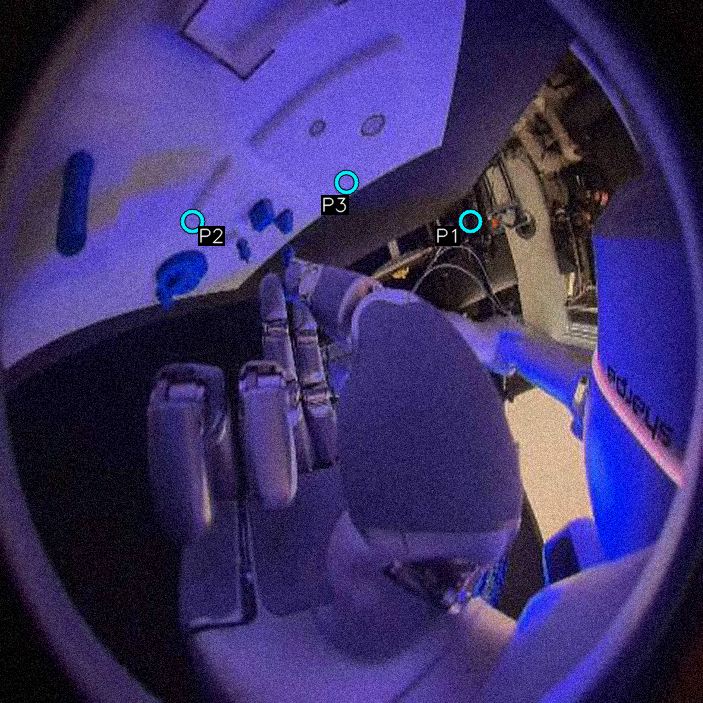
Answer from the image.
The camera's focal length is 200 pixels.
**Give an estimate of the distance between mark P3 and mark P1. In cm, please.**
Best guess: 48.2 centimeters.

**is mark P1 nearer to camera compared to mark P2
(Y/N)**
N

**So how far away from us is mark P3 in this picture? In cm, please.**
About 20.1 centimeters from the camera.

